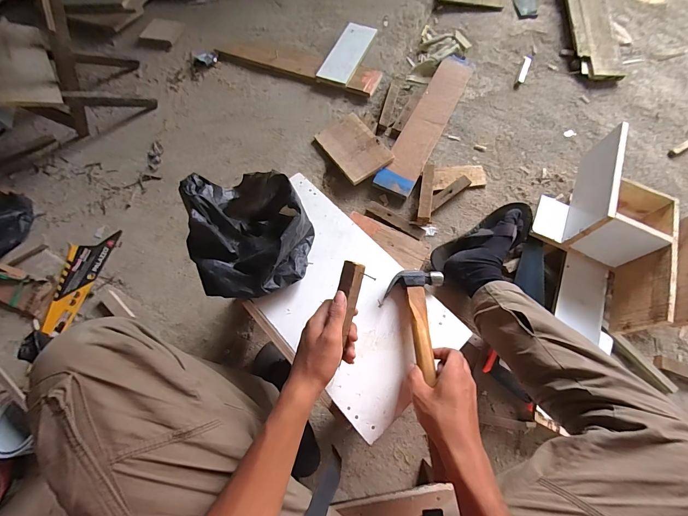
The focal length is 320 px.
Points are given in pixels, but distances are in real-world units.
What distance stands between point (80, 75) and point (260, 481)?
1.39 metres

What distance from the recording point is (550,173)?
2.959ft

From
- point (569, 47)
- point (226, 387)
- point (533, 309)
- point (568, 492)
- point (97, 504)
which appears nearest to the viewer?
point (97, 504)

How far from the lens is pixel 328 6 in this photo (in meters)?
1.15

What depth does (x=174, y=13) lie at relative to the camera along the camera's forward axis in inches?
47.31

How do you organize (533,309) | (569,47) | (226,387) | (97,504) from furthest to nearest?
(569,47) → (533,309) → (226,387) → (97,504)

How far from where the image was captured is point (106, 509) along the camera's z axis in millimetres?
299

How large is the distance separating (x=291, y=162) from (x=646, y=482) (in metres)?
0.90

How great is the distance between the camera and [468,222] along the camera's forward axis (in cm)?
85.9

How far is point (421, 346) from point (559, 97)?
3.310ft

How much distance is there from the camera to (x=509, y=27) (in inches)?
44.25

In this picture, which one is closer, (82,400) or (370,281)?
(82,400)

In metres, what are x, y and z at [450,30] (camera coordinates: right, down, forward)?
(0.373, -0.793, 1.110)

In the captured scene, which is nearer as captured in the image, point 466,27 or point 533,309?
point 533,309

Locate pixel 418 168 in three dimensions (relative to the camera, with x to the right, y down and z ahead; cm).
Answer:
(20.9, -25.2, 89.2)

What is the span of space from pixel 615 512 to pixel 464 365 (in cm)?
20.5

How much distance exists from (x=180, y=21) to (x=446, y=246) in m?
1.27

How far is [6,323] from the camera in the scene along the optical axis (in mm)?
778

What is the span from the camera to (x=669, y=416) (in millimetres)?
393

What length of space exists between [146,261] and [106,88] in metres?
0.70

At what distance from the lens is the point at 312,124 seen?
95.2 cm

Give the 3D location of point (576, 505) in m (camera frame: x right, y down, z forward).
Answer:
(0.262, 0.279, 0.357)

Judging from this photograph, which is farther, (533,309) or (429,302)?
(533,309)
